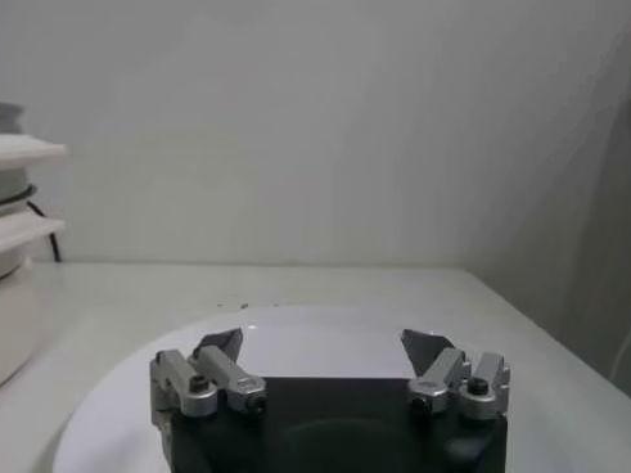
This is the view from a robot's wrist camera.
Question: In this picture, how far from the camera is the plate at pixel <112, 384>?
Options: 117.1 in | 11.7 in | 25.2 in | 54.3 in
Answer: 11.7 in

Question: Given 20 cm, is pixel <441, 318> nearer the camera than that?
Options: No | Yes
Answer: No

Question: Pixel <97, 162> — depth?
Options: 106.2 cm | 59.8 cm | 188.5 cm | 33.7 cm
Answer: 59.8 cm

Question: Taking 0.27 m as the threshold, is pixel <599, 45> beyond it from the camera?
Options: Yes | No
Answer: Yes

